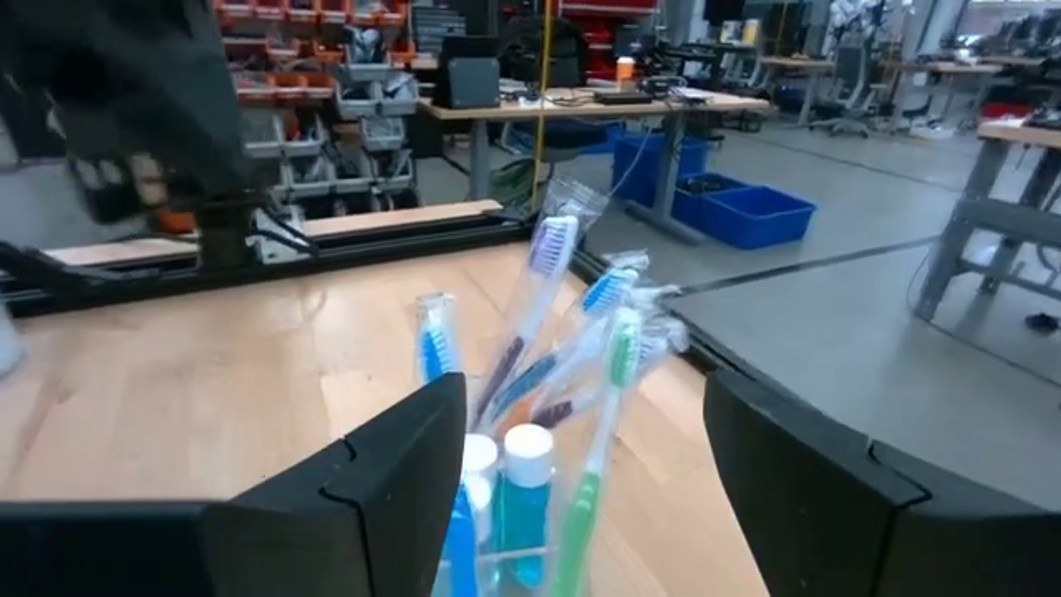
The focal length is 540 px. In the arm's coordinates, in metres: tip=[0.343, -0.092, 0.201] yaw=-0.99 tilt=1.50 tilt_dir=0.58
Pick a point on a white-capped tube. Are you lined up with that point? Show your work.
White-capped tube: at (529, 448)
Where the gripper would land, going straight down: below the picture
Gap right in the picture ≈ -0.012 m
Gap up in the picture ≈ 0.104 m
Picture right, in the arm's axes = (cos(yaw), sin(yaw)) = (cos(-0.99), sin(-0.99)) = (0.549, -0.836)
Picture up, in the arm's axes = (-sin(yaw), cos(yaw)) = (0.836, 0.549)
Move = gap right × picture right + gap up × picture up = -0.012 × (0.549, -0.836) + 0.104 × (0.836, 0.549) = (0.080, 0.067) m
Goal = tip + move = (0.343, -0.092) + (0.080, 0.067) = (0.423, -0.025) m
Length of the move = √(0.080² + 0.067²) = 0.104 m
Lined up (within 0.02 m)? 0.104 ≥ 0.02, so no
